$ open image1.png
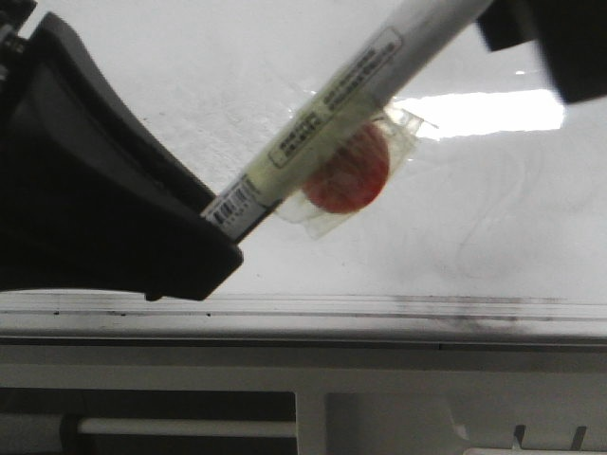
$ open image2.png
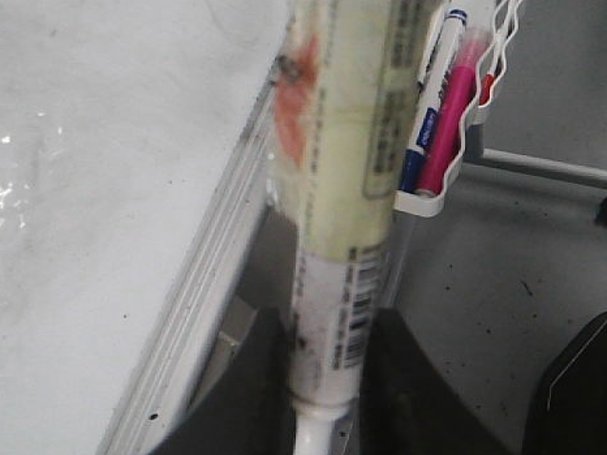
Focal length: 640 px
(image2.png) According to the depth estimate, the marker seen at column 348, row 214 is 9.9 centimetres from the camera.
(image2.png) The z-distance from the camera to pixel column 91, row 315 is 20.3 centimetres.
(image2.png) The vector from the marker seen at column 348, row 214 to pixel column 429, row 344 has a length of 99.7 centimetres.
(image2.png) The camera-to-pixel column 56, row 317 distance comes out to 19.8 centimetres.
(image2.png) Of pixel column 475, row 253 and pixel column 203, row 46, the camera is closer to pixel column 203, row 46.
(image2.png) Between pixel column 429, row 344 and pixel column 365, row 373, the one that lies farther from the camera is pixel column 429, row 344.
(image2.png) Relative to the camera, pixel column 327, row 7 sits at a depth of 8.7 centimetres.
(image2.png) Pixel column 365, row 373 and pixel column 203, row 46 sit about 16.0 centimetres from each other.
